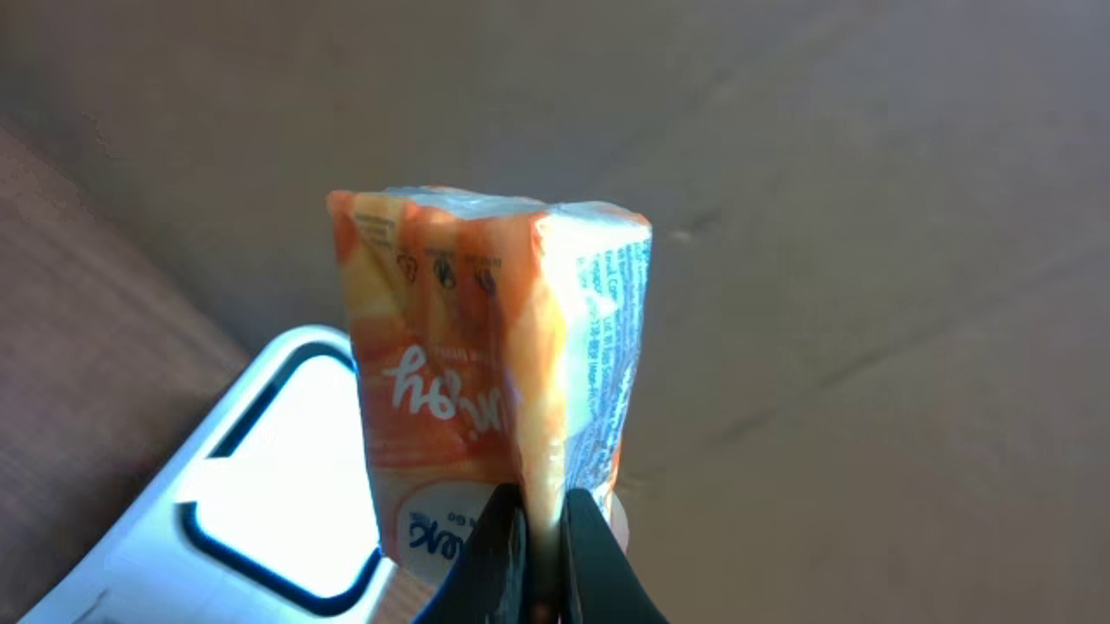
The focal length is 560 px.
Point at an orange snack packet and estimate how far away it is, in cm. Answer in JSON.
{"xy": [495, 283], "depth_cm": 8.0}
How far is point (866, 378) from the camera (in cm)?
25.1
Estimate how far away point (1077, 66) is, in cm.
19.3
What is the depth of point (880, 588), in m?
0.296
